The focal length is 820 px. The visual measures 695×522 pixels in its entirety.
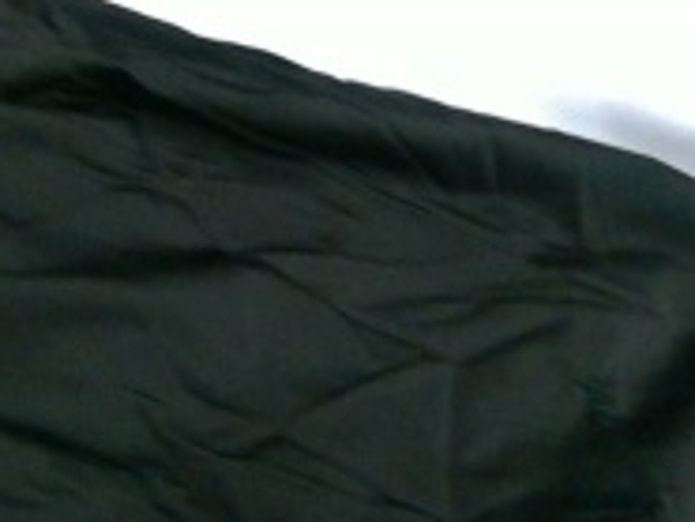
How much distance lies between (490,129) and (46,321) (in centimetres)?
16.0

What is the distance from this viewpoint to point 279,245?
0.731ft

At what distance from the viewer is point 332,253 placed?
228 mm

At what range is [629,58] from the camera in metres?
0.342

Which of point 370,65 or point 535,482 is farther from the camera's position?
point 370,65

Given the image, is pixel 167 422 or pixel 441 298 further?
pixel 441 298

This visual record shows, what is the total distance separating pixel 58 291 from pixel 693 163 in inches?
9.12

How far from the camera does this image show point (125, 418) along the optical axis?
0.585ft

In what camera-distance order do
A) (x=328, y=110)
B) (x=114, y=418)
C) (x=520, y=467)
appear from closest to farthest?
(x=114, y=418) → (x=520, y=467) → (x=328, y=110)

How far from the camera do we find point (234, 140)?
0.241 metres

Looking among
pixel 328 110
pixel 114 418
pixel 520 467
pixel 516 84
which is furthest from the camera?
pixel 516 84

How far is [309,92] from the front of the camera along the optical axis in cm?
26.3

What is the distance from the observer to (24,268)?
190 millimetres

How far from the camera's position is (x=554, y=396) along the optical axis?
0.736 ft

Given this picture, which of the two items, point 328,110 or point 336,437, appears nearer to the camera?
point 336,437

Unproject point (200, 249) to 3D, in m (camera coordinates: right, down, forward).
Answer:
(-0.039, -0.003, 0.213)

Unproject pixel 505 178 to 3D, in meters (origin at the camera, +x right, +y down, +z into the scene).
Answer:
(0.050, -0.027, 0.270)

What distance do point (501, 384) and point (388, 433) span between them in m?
0.037

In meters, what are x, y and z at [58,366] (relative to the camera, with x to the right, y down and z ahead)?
(-0.065, 0.024, 0.179)

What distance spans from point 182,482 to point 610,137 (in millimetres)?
205

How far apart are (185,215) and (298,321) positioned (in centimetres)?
4.2

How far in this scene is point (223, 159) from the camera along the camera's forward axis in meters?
0.234

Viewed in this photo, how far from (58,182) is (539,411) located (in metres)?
0.139
